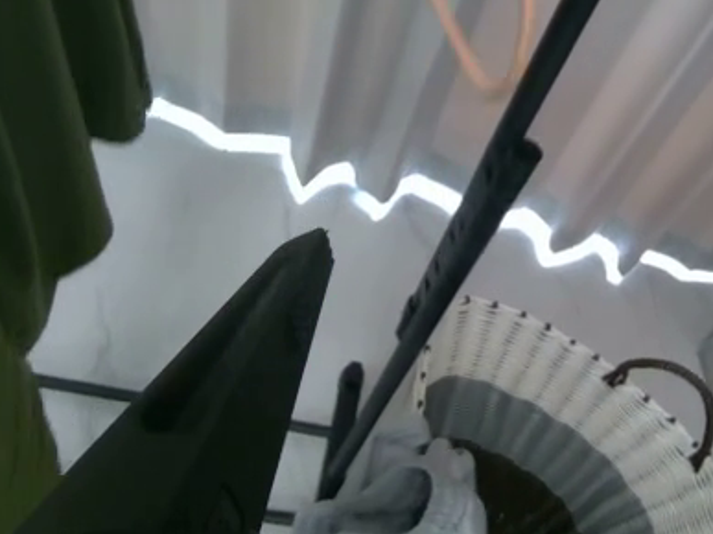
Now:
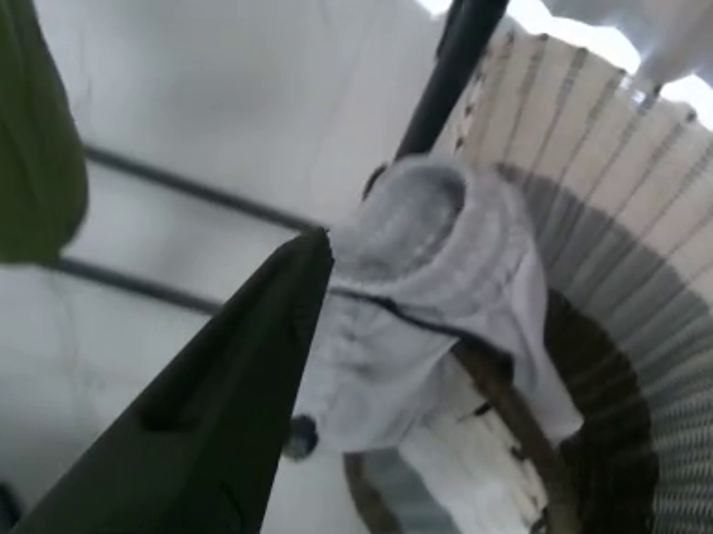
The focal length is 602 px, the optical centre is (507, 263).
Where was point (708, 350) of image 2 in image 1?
[616, 493]
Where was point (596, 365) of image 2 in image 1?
[540, 508]
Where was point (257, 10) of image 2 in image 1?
[234, 240]
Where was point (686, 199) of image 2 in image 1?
[581, 392]
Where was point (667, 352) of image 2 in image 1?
[590, 495]
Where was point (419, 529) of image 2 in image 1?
out of view
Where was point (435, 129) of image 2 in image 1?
[400, 378]
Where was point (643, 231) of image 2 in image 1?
[555, 412]
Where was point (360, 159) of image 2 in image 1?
[331, 355]
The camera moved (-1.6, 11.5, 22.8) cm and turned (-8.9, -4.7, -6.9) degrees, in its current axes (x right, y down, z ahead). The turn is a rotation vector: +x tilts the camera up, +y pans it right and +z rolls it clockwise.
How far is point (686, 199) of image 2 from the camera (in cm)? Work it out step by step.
Match in image 1: (581, 392)
Lens distortion: small
Corrected for the turn = (581, 392) rotated by (8.9, 4.7, 6.9) degrees = (619, 309)
Parallax in y = 309 − 199 = 110 px
Pixels from centre = 309 − 263 = 46 px
Depth = (focal length × move down − pixels from centre × move ahead) ÷ parallax = (602 × 11.5 − 46 × 22.8) ÷ 110 = (6923 − 1048.8) ÷ 110 = 5874.2 ÷ 110 = 53.4 cm
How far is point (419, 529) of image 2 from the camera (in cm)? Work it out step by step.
Match in image 1: out of view, so can't triangulate
Depth ≈ 49.8 cm
